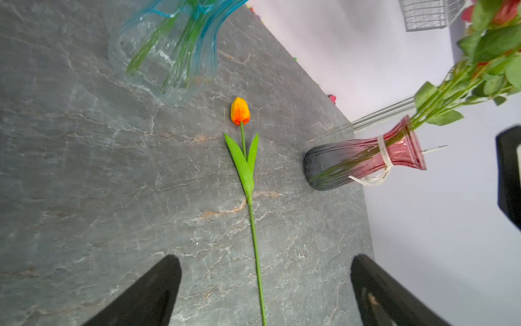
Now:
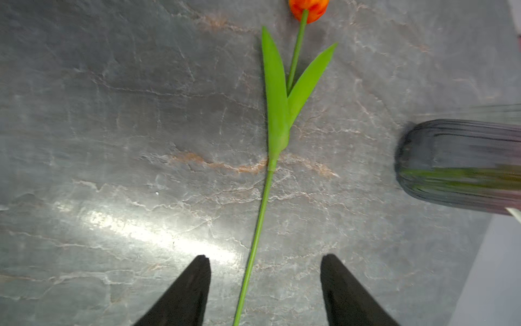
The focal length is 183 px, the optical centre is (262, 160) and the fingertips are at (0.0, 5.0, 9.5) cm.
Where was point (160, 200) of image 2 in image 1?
[200, 247]
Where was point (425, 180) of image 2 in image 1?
[322, 179]
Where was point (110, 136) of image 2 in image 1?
[165, 218]
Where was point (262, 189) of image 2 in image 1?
[249, 217]
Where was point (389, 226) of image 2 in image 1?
[317, 213]
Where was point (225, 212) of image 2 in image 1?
[234, 240]
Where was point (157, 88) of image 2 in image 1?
[183, 181]
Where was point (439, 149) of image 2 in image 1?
[320, 161]
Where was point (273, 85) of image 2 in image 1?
[237, 159]
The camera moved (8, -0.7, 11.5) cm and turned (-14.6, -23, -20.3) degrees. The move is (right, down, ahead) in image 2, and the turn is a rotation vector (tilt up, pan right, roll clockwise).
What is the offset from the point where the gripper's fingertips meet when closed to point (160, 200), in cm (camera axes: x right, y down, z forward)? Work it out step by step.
Same point in image 1: (200, 247)
Lens distortion: small
Corrected for the turn = (200, 247) rotated by (14.6, 23, 20.3) degrees = (261, 181)
Parallax in x = 261 - 160 = 101 px
Pixels from centre = 261 - 262 = -1 px
Depth = (focal length × move right - pixels from centre × move ahead) / parallax = (183 × 8 - (-1) × 11.5) / 101 = (1464 - (-11.5)) / 101 = 1475.5 / 101 = 14.6 cm
Right of the camera ≈ -8.2 cm
Down from the camera ≈ 3.0 cm
Offset = (right, down, depth) - fingertips = (-8.2, 3.0, 14.6) - (0.0, 5.0, 9.5) = (-8.2, -2.0, 5.1) cm
Would the fingertips close on that exact spot? no
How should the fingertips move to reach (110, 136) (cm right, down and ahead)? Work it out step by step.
Same point in image 1: (165, 218)
Lens distortion: small
Corrected for the turn = (165, 218) rotated by (14.6, 23, 20.3) degrees = (242, 146)
Parallax in x = 242 - 110 = 132 px
Pixels from centre = 242 - 262 = -20 px
Depth = (focal length × move right - pixels from centre × move ahead) / parallax = (183 × 8 - (-20) × 11.5) / 132 = (1464 - (-230)) / 132 = 1694 / 132 = 12.8 cm
Right of the camera = (x - centre x) × depth / focal length = (110 - 262) × 12.8 / 183 = -10.6 cm
Down from the camera = (y - centre y) × depth / focal length = (136 - 160) × 12.8 / 183 = -1.7 cm
Offset = (right, down, depth) - fingertips = (-10.6, -1.7, 12.8) - (0.0, 5.0, 9.5) = (-10.6, -6.7, 3.3) cm
Would the fingertips close on that exact spot? no
